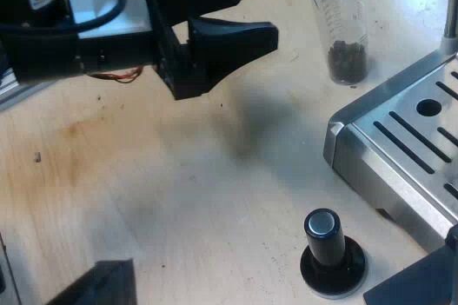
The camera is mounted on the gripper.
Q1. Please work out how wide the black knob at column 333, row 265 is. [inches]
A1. Approximately 1.8 in

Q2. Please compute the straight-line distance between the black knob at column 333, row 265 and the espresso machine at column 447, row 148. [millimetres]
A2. Approximately 119 mm

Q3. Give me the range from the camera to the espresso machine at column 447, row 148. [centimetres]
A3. Approximately 38.9 cm

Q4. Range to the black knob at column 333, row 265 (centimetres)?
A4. Approximately 38.7 cm

